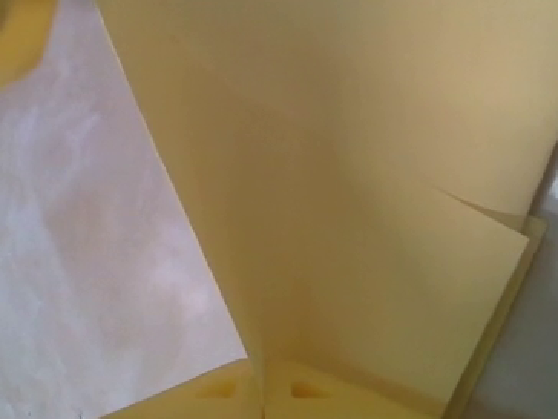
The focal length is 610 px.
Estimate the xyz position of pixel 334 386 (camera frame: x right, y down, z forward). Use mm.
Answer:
(7, 23, 82)

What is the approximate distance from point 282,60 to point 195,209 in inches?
1.39

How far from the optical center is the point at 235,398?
0.261 ft

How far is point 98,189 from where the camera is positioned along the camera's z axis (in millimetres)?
143

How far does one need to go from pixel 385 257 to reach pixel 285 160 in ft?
0.082

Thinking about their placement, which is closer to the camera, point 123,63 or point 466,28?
point 466,28

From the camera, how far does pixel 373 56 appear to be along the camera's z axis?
0.306 feet

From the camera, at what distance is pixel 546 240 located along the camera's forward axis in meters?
0.078

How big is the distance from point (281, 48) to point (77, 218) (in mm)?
73

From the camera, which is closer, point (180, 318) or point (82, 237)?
point (180, 318)

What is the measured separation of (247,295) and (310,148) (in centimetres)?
3.0

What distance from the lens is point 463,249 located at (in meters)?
0.084

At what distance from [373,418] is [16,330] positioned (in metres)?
0.123

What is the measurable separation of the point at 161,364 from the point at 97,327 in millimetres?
24

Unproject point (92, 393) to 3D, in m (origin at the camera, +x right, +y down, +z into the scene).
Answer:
(-0.043, 0.042, 0.140)

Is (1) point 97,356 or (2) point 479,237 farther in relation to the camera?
(1) point 97,356

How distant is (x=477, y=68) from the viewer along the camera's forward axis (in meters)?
0.083

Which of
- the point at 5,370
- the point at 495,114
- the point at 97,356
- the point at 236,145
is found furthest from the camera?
the point at 5,370

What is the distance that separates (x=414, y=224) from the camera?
8.9cm

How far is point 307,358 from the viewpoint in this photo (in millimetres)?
102

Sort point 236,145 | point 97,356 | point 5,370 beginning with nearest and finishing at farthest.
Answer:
point 236,145 < point 97,356 < point 5,370

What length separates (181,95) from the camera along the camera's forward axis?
0.125 metres

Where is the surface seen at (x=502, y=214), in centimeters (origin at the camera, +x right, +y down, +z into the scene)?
(3.0, 0.1, 8.1)
